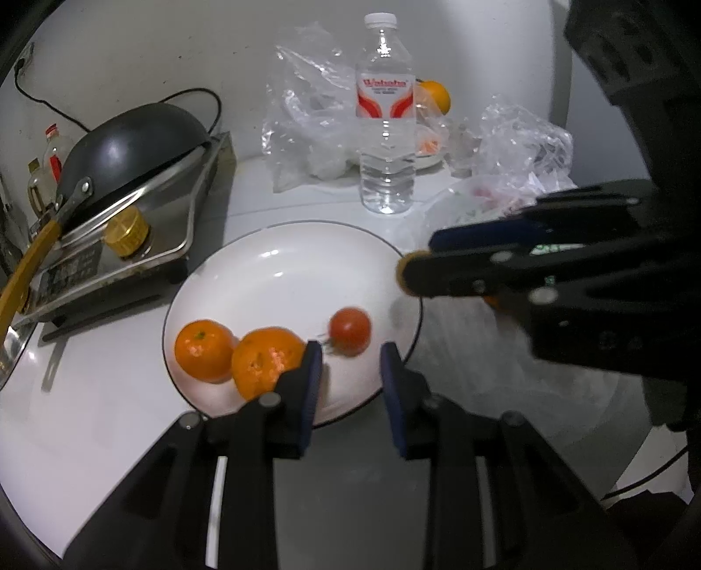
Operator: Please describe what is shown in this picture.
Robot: Dark robotic grippers extend over a white table holding a plate with two orange fruits and a small red tomato, with a clear water bottle, plastic bags and a wok on a cooker behind it.
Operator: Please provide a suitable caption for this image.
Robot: Robotic grippers reach towards fruit on a plate in a kitchen setting.
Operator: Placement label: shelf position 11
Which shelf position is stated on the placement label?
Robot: Shelf position 11
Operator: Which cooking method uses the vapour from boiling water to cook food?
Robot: Steaming
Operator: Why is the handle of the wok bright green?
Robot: The handle is not green; it is a yellowish-brown colour.
